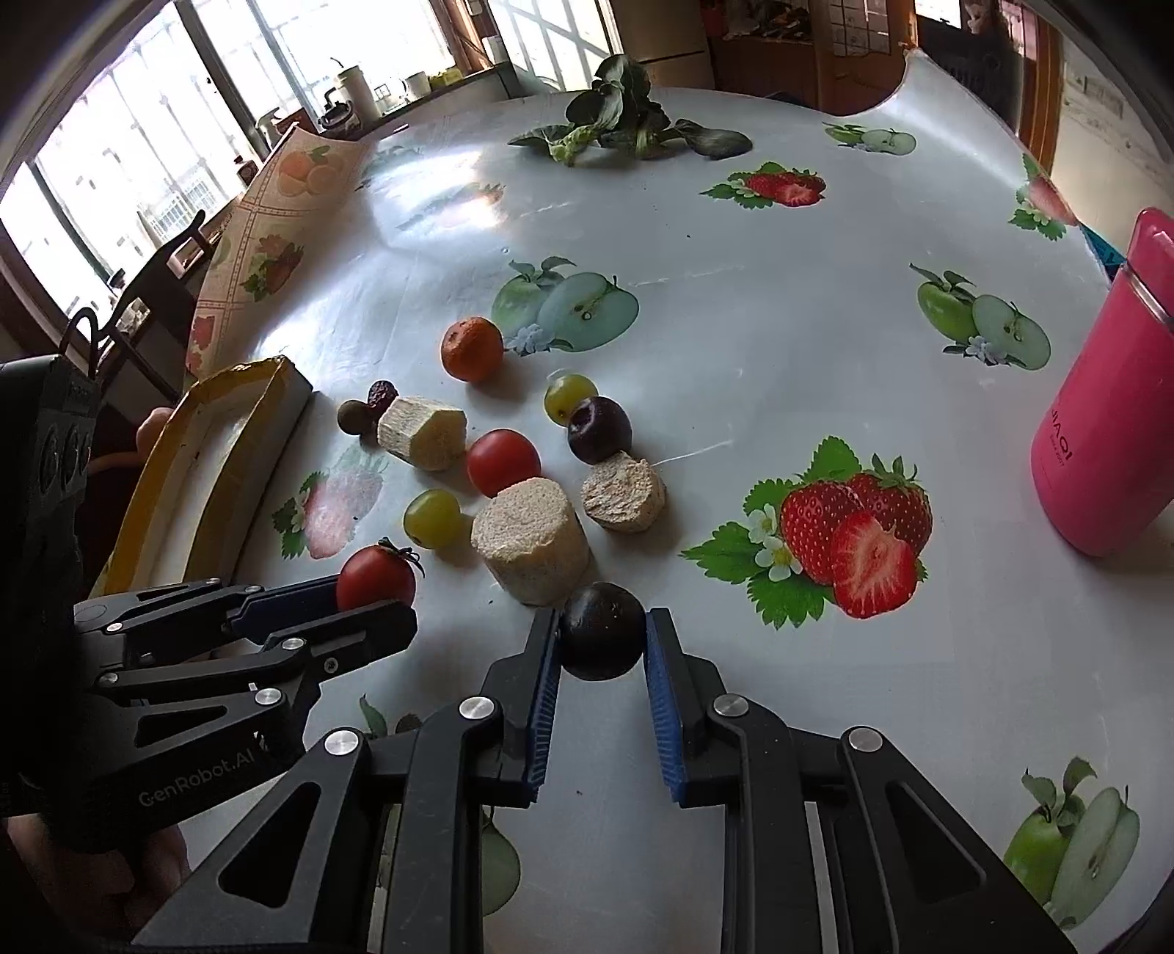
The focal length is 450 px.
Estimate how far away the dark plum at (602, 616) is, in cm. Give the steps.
Actual span ≈ 2.7 cm
Edges: (602, 582), (602, 680)
Span in pixels = 680 - 582 = 98 px
Distance from the camera = focal length * actual span / span in pixels = 450 * 2.7 / 98 = 12.4 cm
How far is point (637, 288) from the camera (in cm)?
23.4
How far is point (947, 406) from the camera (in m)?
0.15
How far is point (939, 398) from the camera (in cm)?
15.7
